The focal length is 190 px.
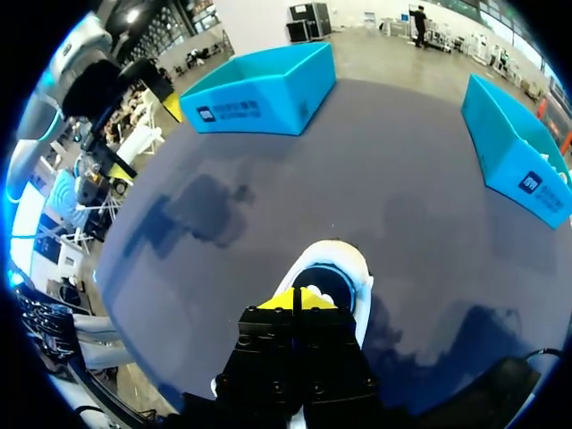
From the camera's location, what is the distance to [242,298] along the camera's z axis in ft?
0.804

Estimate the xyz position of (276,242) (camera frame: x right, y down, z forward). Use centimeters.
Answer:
(-3.2, 3.4, 27.4)

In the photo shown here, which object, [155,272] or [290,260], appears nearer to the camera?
[290,260]

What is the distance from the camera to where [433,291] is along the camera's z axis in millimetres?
192

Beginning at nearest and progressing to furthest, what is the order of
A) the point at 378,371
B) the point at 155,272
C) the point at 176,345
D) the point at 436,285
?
the point at 378,371 < the point at 436,285 < the point at 176,345 < the point at 155,272

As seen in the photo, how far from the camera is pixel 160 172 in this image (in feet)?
1.490

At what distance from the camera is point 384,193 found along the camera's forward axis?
0.271 meters

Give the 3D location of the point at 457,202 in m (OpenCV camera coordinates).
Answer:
(0.268, -0.029, 0.234)

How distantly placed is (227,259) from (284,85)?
0.307 m

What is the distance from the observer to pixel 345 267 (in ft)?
0.417

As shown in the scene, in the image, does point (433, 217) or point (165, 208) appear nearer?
point (433, 217)

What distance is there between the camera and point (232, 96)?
31.6cm

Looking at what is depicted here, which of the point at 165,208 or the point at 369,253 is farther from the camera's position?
the point at 165,208

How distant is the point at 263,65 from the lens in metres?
0.476

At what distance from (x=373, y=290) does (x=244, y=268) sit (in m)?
0.184

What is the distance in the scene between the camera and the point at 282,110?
318mm

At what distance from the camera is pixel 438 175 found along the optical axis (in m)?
0.263

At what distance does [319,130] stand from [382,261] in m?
0.285

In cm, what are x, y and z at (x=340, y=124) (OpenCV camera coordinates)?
(8.9, -20.5, 36.2)

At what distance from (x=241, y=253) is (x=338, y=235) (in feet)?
0.483

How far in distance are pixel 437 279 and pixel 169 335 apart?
448mm

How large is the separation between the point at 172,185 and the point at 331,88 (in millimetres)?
512

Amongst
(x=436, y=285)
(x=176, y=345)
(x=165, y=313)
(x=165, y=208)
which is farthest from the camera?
(x=165, y=208)
